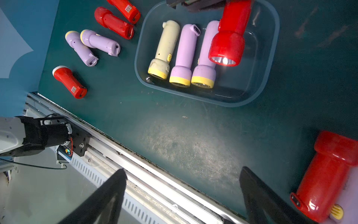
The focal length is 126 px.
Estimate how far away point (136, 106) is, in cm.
33.8
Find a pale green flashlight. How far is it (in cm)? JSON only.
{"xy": [164, 50], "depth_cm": 27.8}
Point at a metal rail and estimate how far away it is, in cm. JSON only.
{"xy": [139, 161], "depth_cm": 32.3}
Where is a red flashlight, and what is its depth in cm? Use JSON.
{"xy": [230, 36], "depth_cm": 17.0}
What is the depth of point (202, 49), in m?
0.25
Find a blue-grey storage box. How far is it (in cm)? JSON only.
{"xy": [271, 58], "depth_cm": 18.3}
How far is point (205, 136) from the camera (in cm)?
27.2
